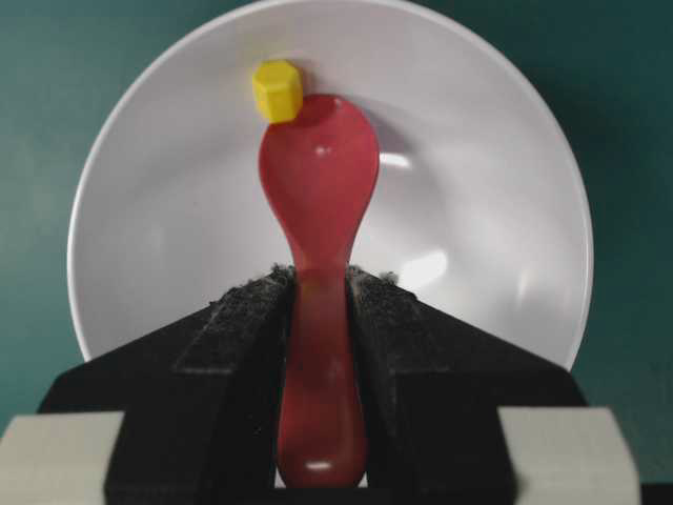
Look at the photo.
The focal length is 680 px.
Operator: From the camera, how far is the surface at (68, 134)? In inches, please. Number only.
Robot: 11.0
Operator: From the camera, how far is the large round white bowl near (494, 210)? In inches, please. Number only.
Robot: 8.7
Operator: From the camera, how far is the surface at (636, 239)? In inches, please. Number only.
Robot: 9.7
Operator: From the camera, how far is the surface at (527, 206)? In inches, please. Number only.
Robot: 8.1
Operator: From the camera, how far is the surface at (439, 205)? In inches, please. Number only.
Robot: 9.3
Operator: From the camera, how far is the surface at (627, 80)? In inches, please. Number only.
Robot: 9.6
